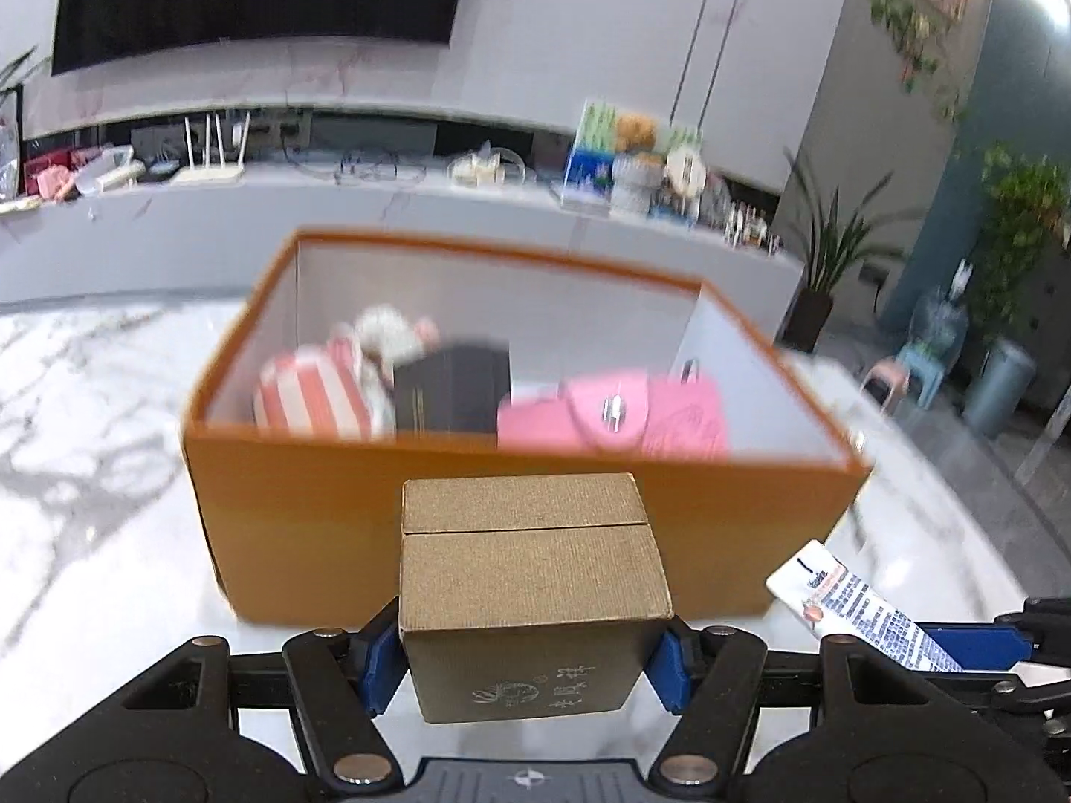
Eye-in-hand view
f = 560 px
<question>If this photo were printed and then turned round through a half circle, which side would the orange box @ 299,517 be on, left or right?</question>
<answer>right</answer>
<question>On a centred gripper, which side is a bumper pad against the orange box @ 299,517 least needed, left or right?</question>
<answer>right</answer>
